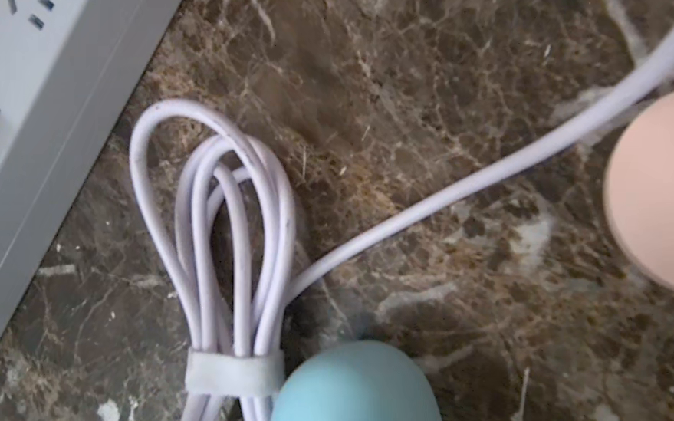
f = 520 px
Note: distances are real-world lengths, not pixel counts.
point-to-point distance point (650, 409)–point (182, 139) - 15.7 cm.
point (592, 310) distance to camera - 12.1 cm.
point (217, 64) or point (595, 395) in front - Point (595, 395).
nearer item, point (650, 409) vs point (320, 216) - Point (650, 409).
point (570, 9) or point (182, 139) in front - Point (570, 9).
